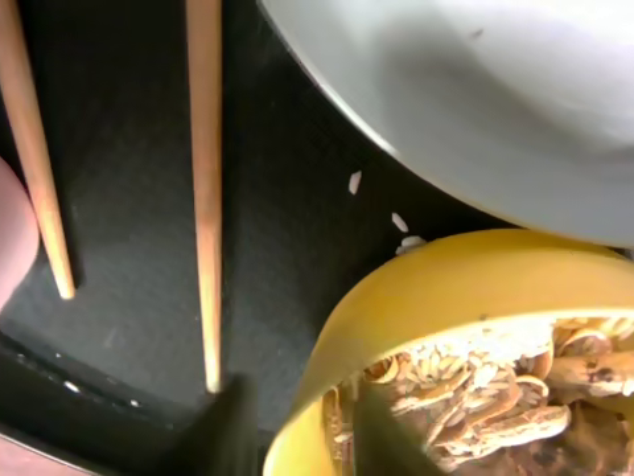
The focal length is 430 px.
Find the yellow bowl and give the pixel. <457, 286>
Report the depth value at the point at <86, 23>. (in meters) 0.093 m
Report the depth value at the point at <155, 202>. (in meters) 0.115 m
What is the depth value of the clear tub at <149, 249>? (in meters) clear tub not found
